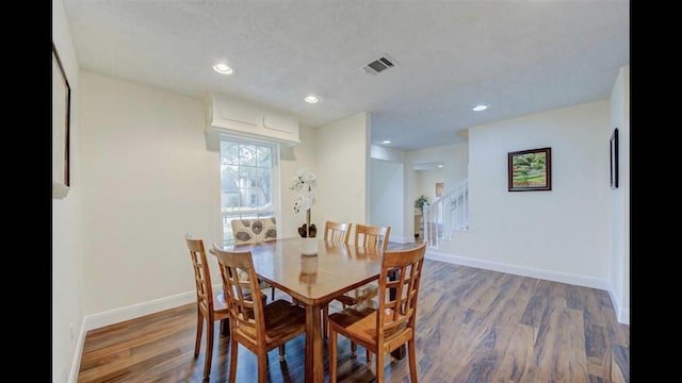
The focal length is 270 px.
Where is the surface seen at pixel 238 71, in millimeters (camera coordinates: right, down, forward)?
(-948, -1105, 2445)

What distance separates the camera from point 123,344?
2158 millimetres

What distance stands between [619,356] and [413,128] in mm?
3460

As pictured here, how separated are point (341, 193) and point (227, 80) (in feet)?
6.72

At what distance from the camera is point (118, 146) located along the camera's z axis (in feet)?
8.49

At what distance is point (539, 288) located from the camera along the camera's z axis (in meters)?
3.29

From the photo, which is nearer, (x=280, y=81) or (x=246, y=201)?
(x=280, y=81)

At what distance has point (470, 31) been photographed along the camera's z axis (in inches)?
73.4

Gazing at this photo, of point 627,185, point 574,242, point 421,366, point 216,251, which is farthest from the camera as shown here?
point 574,242

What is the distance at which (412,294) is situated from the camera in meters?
1.57

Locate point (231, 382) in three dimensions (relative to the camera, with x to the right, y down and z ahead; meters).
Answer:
(-0.63, 1.10, 1.53)

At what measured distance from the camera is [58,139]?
1475 millimetres

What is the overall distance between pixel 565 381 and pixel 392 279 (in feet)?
4.10

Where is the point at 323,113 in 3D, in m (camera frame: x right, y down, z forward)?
(-0.24, -1.07, 3.62)

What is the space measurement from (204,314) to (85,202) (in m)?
1.67

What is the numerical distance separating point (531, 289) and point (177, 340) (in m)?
3.85

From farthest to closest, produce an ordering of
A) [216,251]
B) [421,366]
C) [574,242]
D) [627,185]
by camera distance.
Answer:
[574,242], [627,185], [421,366], [216,251]

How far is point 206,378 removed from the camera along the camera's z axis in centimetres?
173

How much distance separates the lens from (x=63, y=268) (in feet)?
5.29

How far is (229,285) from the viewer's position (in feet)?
4.97

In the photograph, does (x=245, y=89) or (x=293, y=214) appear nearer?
(x=245, y=89)

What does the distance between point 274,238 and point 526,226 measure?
349cm

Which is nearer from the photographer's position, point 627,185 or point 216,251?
point 216,251
